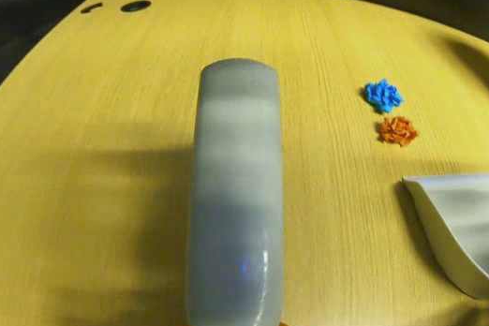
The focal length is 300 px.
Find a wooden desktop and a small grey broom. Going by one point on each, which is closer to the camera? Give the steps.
Wooden desktop: at (57, 183), depth ≈ 23.7 cm
Small grey broom: at (235, 201), depth ≈ 10.8 cm
Compare the depths: 10.8 < 23.7
Closer: small grey broom
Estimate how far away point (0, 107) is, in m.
0.29
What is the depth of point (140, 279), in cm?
19.9
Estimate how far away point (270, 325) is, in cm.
9.8
